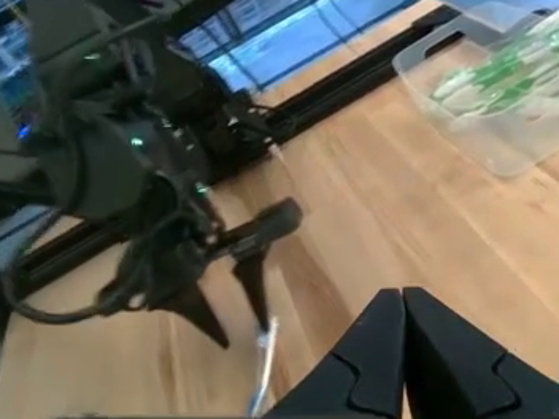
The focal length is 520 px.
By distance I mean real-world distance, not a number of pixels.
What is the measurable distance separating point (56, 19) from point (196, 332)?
0.306 m

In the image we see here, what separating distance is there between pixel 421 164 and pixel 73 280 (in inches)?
19.11

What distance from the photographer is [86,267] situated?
73.8cm

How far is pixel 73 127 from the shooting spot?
0.339m

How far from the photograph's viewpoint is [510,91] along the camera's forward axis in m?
0.479

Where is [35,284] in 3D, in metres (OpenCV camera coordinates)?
(-0.328, 0.104, 0.755)

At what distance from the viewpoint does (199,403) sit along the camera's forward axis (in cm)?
46.5

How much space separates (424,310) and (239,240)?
0.340 m

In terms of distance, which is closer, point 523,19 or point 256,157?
point 523,19

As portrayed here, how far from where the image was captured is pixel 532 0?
2393mm

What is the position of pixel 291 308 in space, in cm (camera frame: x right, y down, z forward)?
(1.3, 9.4, 49.0)

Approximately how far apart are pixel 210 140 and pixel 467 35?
0.374 meters

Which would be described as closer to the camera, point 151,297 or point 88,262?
point 151,297

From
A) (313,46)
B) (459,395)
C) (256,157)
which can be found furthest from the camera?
(313,46)

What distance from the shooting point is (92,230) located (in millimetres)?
773

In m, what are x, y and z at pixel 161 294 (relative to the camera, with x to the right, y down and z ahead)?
(-0.091, 0.067, 0.423)

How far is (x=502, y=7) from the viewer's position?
0.590 metres

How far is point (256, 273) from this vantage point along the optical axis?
1.414ft

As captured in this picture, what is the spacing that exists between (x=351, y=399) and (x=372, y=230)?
18.06 inches

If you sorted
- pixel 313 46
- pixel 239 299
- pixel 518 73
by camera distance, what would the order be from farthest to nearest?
pixel 313 46 → pixel 239 299 → pixel 518 73

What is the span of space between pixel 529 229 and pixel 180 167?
292mm

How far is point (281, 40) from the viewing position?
3630mm

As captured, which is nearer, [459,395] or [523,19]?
[459,395]
